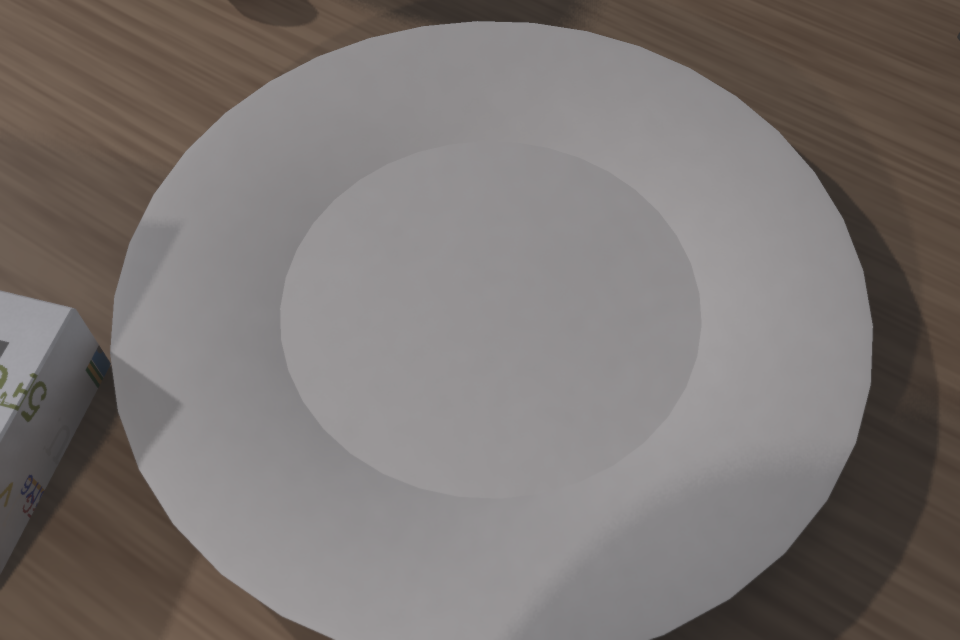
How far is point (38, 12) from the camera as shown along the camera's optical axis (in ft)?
1.360

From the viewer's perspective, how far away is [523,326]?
13.01 inches

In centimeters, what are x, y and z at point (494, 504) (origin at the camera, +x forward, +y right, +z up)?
(29.8, 0.4, -5.3)

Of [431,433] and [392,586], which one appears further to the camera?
[431,433]

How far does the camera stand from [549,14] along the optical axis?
1.349 feet

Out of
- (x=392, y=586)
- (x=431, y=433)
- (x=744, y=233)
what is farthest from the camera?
(x=744, y=233)

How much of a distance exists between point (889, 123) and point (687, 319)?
0.121 m

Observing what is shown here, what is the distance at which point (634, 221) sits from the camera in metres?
0.352

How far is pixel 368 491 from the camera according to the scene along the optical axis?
0.980ft

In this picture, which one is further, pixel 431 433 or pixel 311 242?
pixel 311 242

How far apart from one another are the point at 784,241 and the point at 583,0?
142 millimetres

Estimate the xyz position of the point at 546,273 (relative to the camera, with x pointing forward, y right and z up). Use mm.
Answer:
(341, 22, 15)

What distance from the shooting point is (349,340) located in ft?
1.077

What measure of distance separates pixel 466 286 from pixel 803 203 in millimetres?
116

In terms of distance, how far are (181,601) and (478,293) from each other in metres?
0.130

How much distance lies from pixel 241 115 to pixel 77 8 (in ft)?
0.349

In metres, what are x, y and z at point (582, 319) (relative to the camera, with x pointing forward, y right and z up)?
(0.332, 0.033, 0.000)

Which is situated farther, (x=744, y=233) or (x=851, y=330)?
(x=744, y=233)

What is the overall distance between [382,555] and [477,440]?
47 millimetres

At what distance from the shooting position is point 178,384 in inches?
12.26

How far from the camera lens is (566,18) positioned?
16.14 inches

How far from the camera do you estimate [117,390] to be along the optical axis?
0.308 metres

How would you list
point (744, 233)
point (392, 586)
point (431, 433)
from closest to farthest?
point (392, 586), point (431, 433), point (744, 233)
